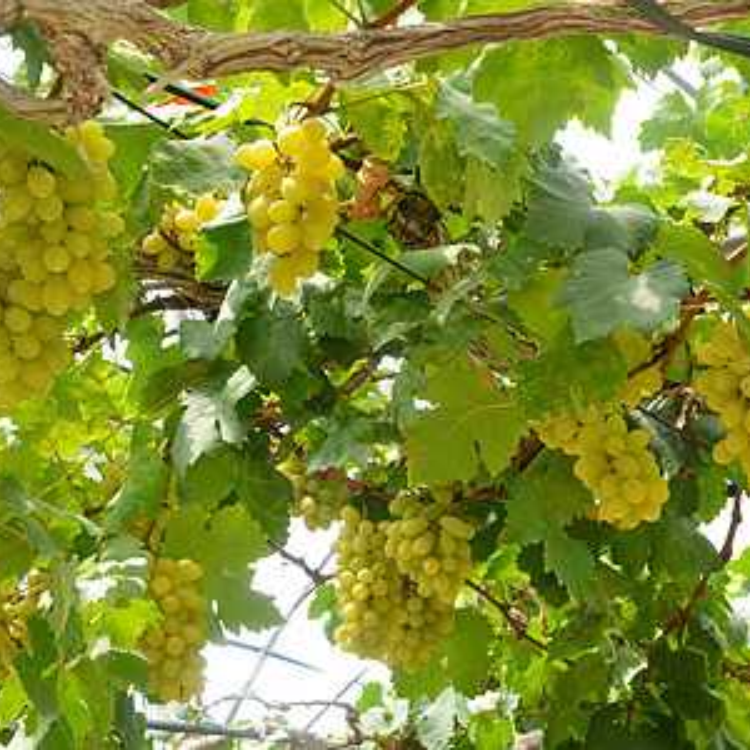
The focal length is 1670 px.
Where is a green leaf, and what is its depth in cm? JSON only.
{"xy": [551, 86], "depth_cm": 144.8}
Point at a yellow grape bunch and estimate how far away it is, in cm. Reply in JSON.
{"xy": [21, 268], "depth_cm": 133.6}
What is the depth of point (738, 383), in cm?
147.4
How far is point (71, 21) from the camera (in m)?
1.116
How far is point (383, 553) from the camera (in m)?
1.913
